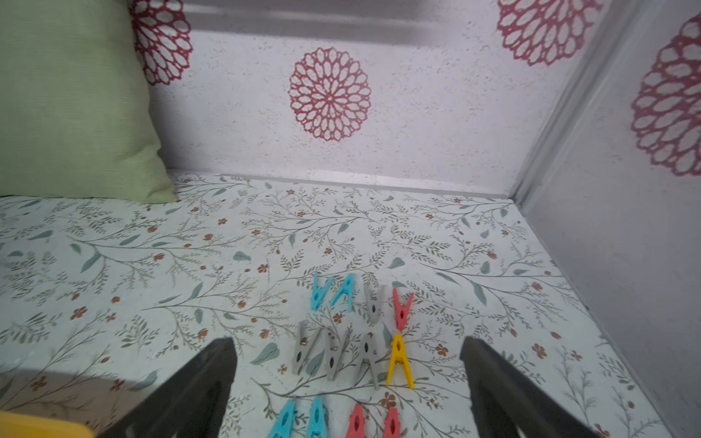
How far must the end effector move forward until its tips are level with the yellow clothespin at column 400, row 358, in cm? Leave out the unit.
13.0
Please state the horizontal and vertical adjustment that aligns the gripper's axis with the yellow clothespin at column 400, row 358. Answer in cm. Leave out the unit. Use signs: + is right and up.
[6.2, -18.9]
